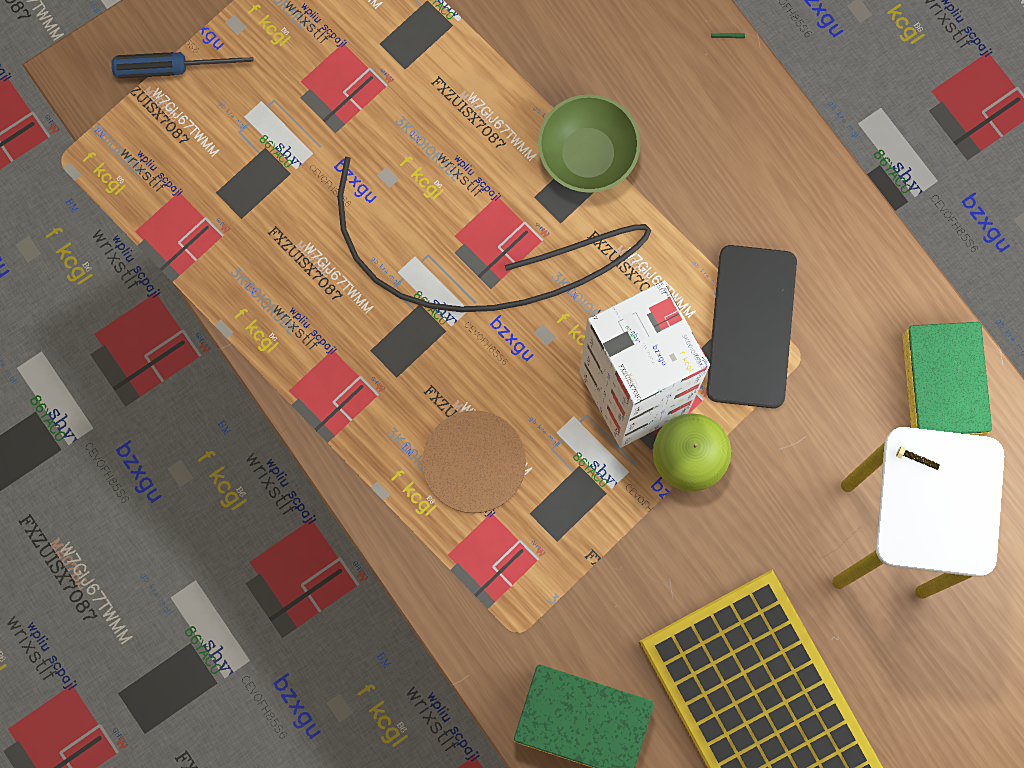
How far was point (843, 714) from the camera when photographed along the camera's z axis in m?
1.700

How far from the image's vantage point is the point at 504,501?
1.745 metres

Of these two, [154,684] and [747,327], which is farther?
[154,684]

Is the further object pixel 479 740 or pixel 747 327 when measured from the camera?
pixel 479 740

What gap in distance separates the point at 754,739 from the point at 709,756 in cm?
4.1

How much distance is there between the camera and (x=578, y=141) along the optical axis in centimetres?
180.8

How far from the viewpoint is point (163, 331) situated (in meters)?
2.707

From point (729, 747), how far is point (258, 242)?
603mm

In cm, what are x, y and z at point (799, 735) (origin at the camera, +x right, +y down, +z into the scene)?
(24.2, 29.6, 169.4)

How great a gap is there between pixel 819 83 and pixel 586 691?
1332 millimetres

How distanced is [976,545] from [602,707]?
1.162 feet

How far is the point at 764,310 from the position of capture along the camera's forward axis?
5.818 ft

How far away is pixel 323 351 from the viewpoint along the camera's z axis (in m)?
1.776

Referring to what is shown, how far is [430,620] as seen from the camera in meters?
1.731

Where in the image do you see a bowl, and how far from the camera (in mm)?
(589, 143), 1808 mm

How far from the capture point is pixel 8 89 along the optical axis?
9.100ft

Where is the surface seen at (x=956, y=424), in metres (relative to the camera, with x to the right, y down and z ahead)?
(0.381, 0.035, 1.728)

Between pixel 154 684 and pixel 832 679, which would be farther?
pixel 154 684

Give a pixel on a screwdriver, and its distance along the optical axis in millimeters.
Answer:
[160, 64], 1806 millimeters
